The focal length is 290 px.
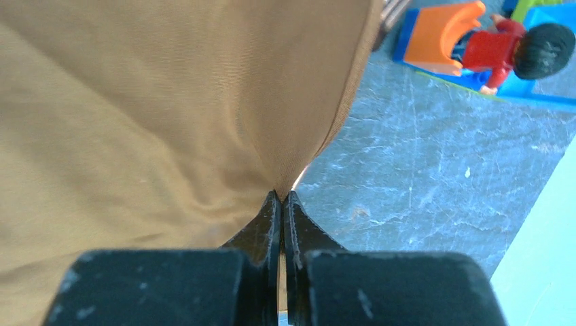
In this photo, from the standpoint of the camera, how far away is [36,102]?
0.451ft

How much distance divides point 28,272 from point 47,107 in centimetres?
9.3

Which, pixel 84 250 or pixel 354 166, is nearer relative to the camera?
pixel 84 250

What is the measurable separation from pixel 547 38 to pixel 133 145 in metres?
0.22

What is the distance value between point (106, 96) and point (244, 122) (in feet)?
0.24

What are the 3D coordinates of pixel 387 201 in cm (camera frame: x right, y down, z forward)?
(8.7, 3.2, 25.2)

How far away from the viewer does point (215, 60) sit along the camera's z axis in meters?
0.16

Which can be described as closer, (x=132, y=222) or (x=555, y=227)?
(x=132, y=222)

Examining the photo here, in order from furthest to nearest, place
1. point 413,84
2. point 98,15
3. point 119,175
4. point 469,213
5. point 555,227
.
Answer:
1. point 555,227
2. point 469,213
3. point 413,84
4. point 119,175
5. point 98,15

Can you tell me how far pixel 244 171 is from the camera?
18.7 centimetres

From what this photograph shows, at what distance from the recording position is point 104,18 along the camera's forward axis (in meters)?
0.14

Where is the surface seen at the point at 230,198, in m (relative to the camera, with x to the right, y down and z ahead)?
(-0.036, 0.022, 0.190)

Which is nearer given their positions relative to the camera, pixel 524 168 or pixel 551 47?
pixel 551 47

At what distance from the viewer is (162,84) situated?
155 millimetres

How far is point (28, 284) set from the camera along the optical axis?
162mm

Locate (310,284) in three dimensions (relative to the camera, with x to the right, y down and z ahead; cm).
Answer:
(0.3, 1.3, 3.3)

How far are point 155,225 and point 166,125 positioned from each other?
6.3cm

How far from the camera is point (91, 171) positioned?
156 mm

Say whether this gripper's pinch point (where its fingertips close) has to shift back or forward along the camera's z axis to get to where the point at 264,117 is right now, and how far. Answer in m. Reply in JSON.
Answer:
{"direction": "forward", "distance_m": 0.020}

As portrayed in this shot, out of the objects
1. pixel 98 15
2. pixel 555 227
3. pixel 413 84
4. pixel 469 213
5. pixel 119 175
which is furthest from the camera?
pixel 555 227

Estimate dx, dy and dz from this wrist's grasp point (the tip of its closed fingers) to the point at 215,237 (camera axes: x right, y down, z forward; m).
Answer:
(-0.046, 0.032, 0.047)

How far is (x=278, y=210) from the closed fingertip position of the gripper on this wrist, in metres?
0.04

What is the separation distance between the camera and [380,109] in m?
0.22

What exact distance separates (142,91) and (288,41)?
8.4 centimetres

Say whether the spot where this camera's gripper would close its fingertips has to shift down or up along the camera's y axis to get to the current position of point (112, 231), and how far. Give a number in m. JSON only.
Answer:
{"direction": "down", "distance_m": 0.023}

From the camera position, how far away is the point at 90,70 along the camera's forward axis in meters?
0.14
